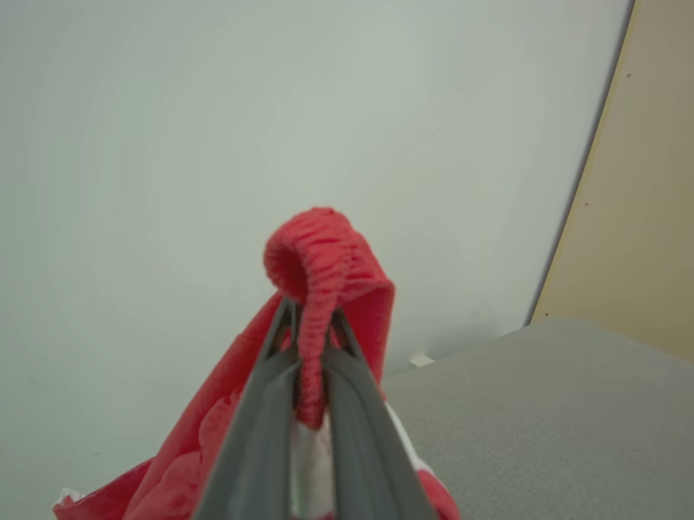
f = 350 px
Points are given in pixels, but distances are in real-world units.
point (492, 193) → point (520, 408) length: 68cm.
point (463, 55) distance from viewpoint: 88cm.
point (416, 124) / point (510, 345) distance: 57cm.
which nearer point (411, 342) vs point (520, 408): Point (520, 408).
